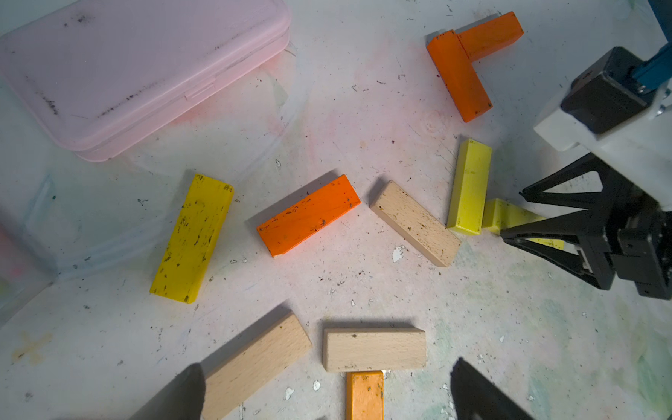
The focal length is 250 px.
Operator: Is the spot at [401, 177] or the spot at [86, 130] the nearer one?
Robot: the spot at [86, 130]
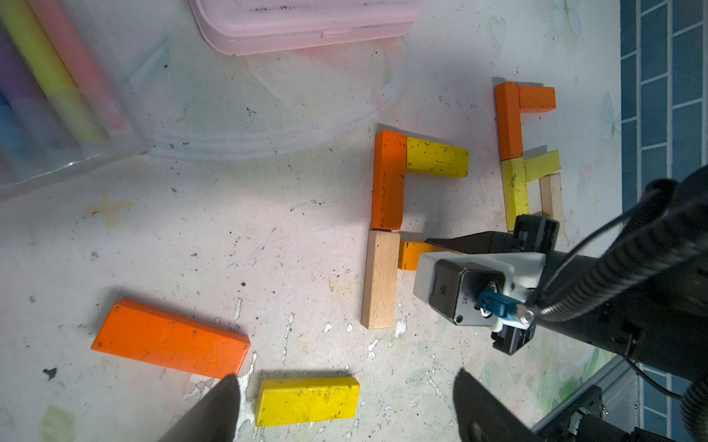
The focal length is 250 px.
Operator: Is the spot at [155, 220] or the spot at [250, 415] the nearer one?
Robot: the spot at [155, 220]
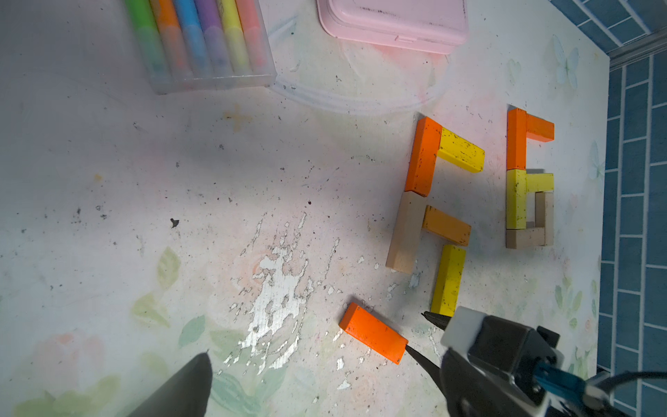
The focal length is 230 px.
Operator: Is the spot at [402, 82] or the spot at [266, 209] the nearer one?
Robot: the spot at [266, 209]
